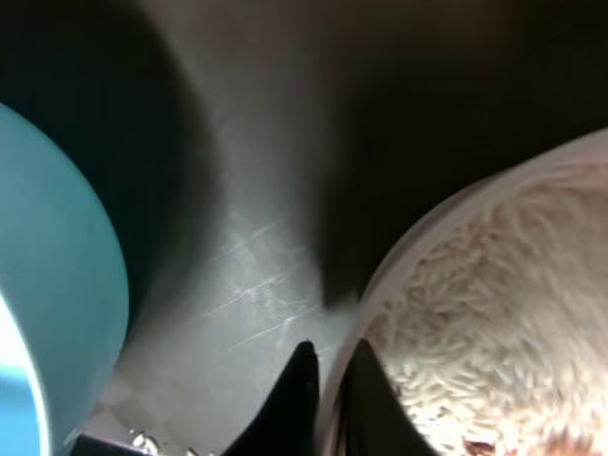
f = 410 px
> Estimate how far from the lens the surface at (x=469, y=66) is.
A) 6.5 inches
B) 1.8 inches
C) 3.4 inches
C
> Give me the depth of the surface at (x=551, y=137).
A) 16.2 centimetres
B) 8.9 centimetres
B
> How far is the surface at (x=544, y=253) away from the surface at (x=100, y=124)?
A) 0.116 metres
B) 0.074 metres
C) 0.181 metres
A
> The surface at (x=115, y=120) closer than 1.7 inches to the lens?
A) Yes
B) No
B
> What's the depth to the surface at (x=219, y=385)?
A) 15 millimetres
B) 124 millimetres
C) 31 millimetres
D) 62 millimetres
B
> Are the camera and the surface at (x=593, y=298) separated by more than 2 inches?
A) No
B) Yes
B
